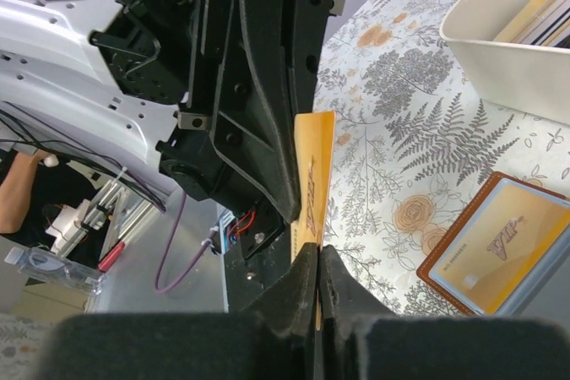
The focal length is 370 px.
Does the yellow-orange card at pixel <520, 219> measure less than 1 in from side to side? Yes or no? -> No.
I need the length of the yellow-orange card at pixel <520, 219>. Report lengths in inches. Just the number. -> 3.6
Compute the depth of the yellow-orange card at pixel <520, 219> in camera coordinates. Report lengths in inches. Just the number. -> 9.8
